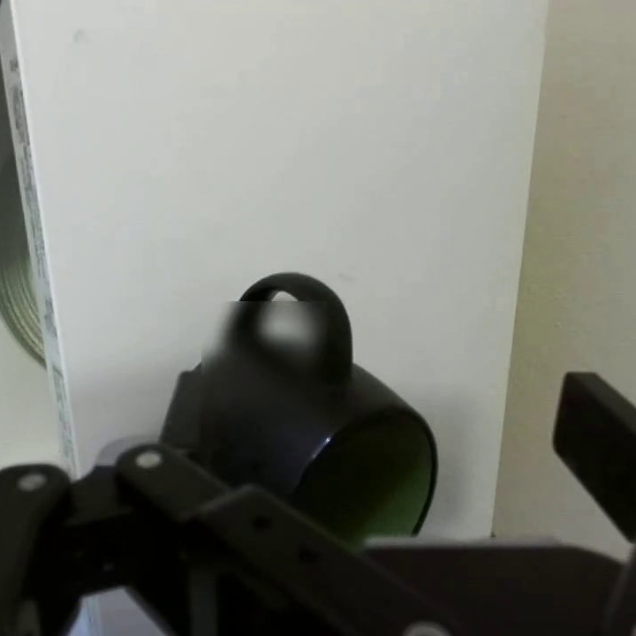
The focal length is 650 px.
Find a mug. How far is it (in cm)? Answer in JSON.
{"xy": [266, 424], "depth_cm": 26.7}
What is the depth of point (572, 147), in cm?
53.8
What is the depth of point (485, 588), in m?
0.085
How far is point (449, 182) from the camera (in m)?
0.418
